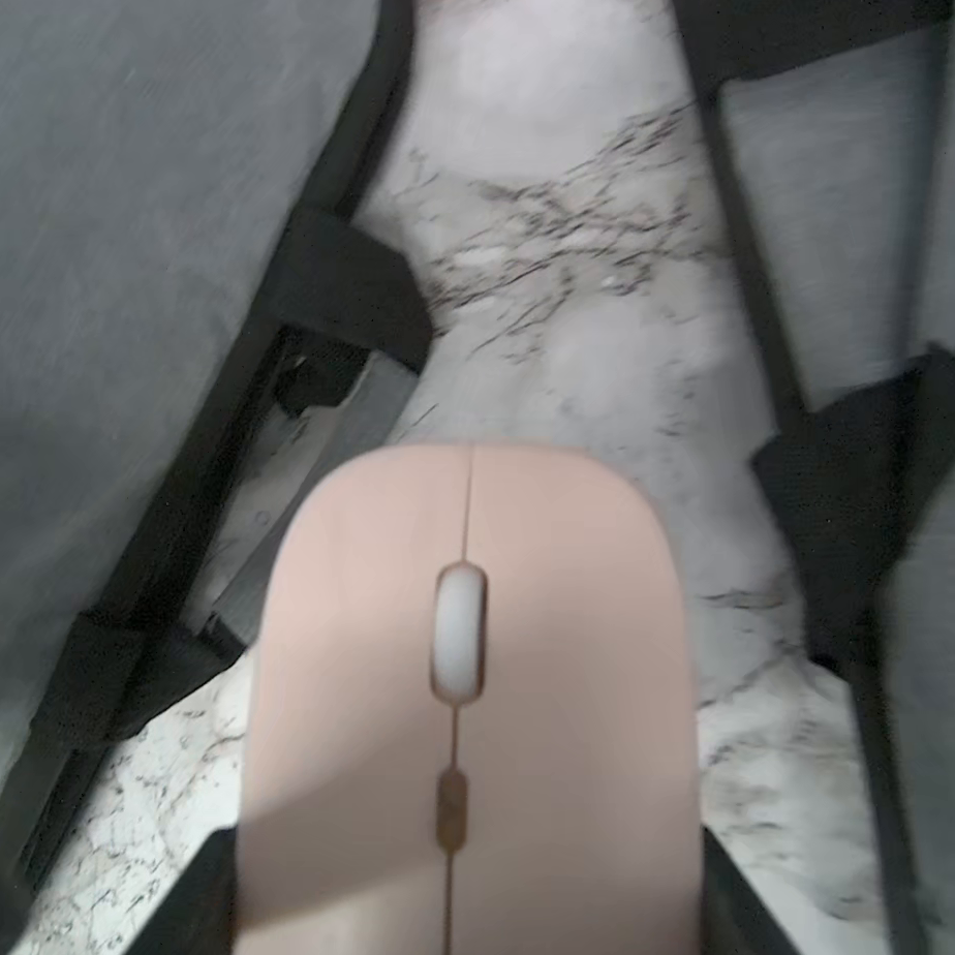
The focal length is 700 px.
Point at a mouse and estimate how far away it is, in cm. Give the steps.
Position in the image: (467, 805)
Edge pixels: (241, 782), (698, 782)
Size in pixels = 698 - 241 = 457 px
Real size ~ 5.8 cm
Distance from the camera = focal length * real size / size in pixels = 700 * 5.8 / 457 = 8.9 cm
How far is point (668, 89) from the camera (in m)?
0.24
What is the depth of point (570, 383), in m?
0.23
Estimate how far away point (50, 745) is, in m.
0.22
